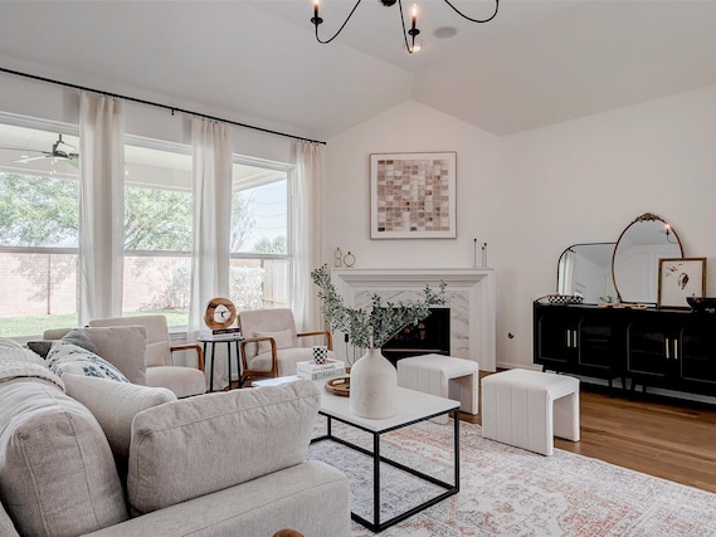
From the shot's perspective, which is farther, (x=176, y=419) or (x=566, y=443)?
(x=566, y=443)

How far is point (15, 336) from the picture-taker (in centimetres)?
370

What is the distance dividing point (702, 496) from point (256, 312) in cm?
364

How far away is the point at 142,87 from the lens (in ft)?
13.7

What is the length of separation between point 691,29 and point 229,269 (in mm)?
4608

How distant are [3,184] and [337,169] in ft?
11.3

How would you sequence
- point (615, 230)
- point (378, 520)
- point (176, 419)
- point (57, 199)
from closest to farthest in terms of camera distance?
point (176, 419)
point (378, 520)
point (57, 199)
point (615, 230)

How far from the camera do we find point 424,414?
94.2 inches

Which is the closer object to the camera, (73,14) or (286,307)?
(73,14)

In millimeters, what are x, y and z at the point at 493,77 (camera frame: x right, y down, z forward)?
(1426, -2009, 4898)

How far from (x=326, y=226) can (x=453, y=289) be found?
5.72 feet

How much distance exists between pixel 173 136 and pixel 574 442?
4.32 metres

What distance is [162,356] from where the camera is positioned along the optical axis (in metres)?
3.77

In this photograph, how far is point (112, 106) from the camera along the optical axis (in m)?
3.99

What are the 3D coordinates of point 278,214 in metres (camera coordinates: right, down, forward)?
(-0.95, -0.65, 5.54)

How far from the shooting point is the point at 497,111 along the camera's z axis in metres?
5.25

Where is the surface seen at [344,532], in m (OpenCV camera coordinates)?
(-0.04, 0.77, 1.34)

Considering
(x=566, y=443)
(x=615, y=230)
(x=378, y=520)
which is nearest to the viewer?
(x=378, y=520)

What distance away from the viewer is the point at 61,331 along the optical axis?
3087 millimetres

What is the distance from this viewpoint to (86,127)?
12.7ft

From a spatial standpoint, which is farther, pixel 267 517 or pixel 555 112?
pixel 555 112

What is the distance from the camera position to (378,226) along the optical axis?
573cm

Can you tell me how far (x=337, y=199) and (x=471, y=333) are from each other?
230cm
